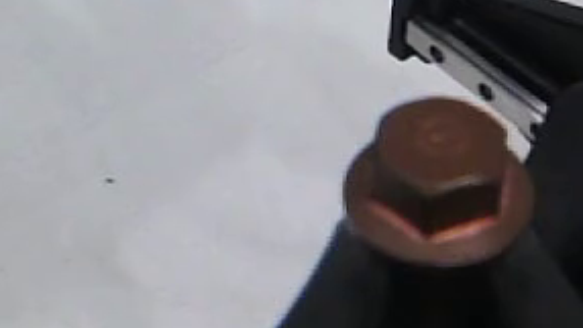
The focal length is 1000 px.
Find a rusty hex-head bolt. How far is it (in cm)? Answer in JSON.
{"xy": [435, 192], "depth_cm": 10.0}
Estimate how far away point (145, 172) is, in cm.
45.4
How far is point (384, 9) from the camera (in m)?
0.626
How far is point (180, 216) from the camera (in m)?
0.453
